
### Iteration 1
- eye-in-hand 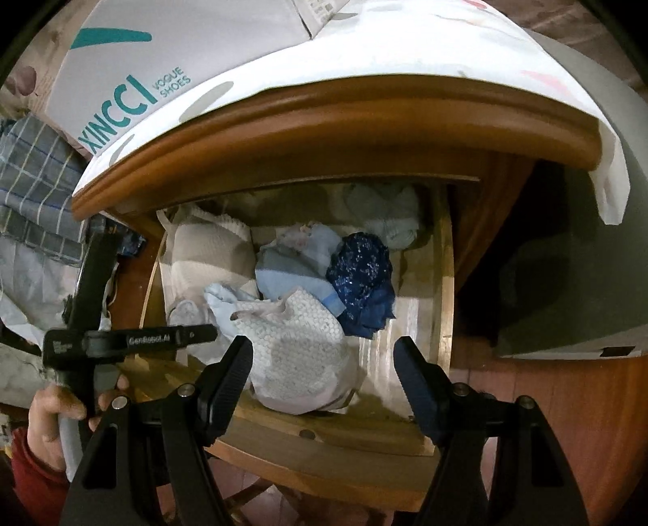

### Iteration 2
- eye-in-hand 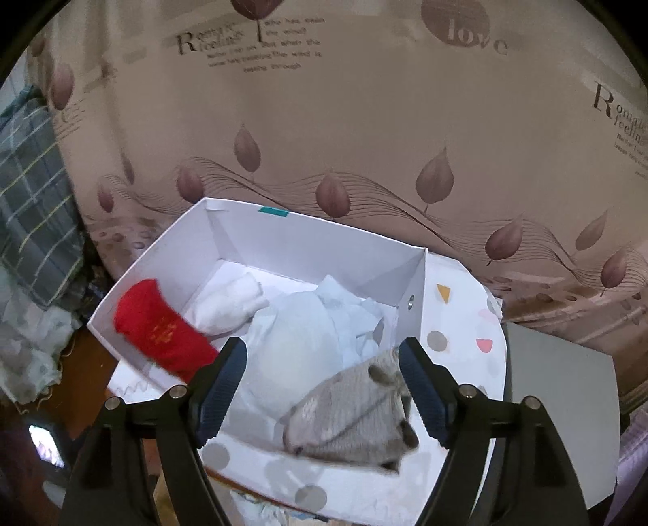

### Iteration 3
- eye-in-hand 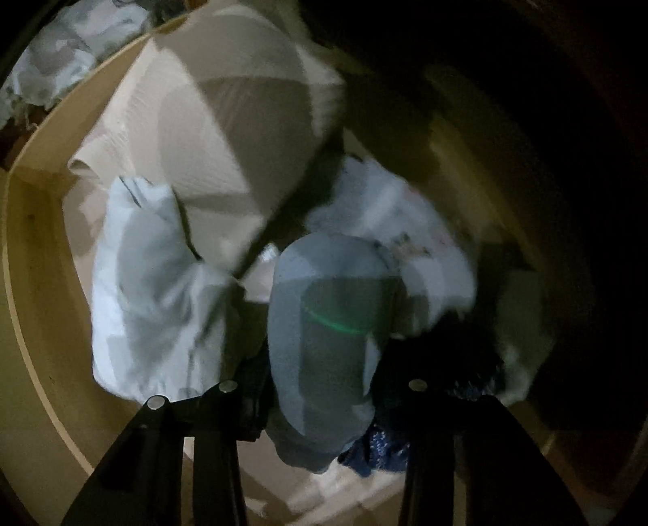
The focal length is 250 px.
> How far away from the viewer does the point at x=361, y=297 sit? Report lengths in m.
0.082
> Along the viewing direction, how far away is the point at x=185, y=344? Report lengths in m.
0.123
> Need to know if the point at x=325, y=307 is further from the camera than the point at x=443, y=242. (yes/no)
No
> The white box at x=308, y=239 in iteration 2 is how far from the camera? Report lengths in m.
0.302
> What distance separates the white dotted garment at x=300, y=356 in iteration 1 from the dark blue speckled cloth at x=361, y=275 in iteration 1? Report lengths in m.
0.092
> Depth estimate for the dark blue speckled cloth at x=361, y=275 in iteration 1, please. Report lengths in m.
0.231
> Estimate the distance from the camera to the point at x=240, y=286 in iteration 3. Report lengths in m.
0.133
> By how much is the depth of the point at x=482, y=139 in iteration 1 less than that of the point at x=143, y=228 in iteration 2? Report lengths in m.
0.424
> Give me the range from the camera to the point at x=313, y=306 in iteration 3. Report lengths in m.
0.082
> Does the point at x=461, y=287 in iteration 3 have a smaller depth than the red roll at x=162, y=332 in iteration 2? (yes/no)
Yes
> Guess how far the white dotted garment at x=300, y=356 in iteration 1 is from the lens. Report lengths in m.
0.202
